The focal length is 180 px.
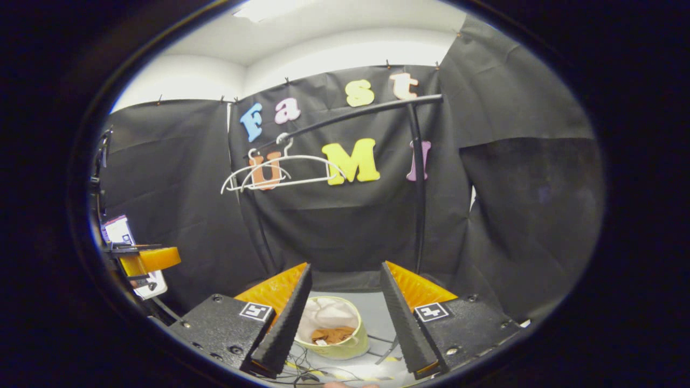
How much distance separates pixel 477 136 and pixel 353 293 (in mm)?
1773

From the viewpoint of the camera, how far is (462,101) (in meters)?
0.729

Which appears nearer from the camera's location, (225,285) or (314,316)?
(314,316)

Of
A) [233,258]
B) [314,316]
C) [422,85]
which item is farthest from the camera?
[233,258]

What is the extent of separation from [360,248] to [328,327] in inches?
29.62

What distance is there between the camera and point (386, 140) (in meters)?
1.061

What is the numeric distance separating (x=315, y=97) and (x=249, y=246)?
1.432 m

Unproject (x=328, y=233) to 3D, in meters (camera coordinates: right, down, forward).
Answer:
(-0.147, 0.307, 1.297)

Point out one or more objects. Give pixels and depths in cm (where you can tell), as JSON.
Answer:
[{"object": "black rail", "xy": [350, 115], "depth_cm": 34.7}, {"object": "brown garment", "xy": [332, 335]}, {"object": "round hamper", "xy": [352, 348]}]

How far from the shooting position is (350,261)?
1.392 m

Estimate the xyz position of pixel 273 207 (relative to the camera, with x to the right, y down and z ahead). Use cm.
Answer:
(-58.6, 8.1, 126.2)

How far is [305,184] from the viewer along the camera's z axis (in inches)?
47.05

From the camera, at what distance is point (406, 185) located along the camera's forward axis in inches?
42.75

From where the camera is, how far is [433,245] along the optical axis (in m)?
1.146

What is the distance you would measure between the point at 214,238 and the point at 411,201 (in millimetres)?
1492

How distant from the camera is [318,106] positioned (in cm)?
109.3

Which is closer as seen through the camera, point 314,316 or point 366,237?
point 314,316

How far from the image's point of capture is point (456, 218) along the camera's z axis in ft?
3.373
